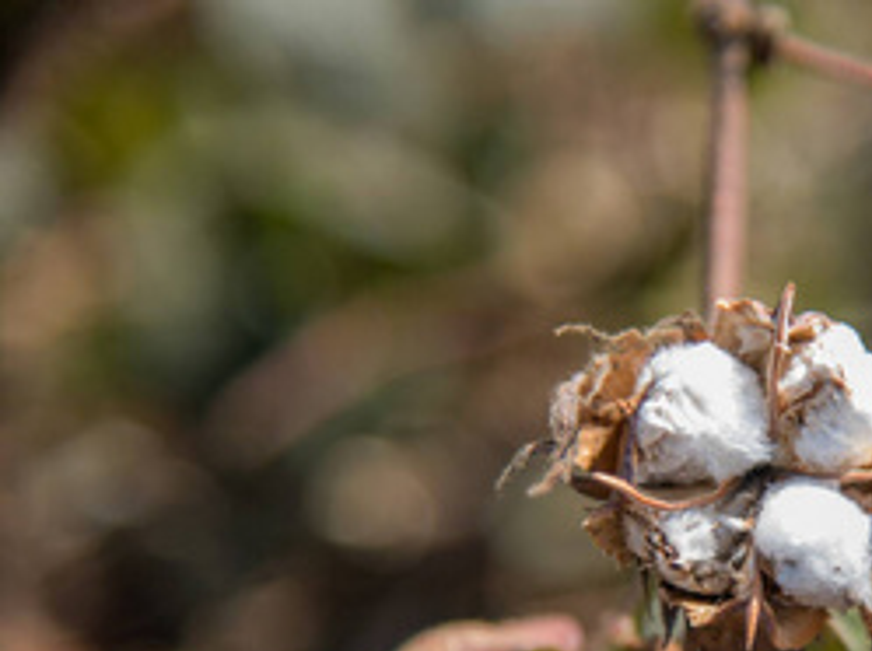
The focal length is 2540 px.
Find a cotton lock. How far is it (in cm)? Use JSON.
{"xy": [842, 404], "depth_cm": 25.2}
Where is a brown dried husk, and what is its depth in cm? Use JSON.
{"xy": [747, 607], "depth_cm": 25.2}
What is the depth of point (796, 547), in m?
0.248
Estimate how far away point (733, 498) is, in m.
0.254
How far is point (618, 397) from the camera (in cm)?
26.0
